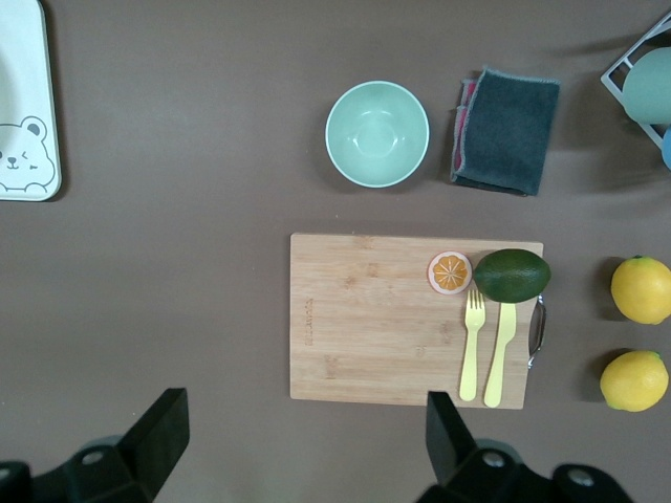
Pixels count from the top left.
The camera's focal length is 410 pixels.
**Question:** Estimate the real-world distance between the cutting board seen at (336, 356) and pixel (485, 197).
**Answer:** About 29.8 centimeters

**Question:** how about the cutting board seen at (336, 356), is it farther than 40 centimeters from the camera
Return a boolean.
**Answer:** True

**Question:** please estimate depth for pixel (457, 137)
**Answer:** About 50.4 centimeters

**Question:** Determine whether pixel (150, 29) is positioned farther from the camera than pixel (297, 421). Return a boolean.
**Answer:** False

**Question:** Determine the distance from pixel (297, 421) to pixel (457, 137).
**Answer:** About 45.8 centimeters

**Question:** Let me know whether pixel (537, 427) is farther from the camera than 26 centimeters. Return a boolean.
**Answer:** True

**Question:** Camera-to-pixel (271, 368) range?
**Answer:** About 59.0 centimeters

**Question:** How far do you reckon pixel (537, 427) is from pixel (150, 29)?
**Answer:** About 76.1 centimeters

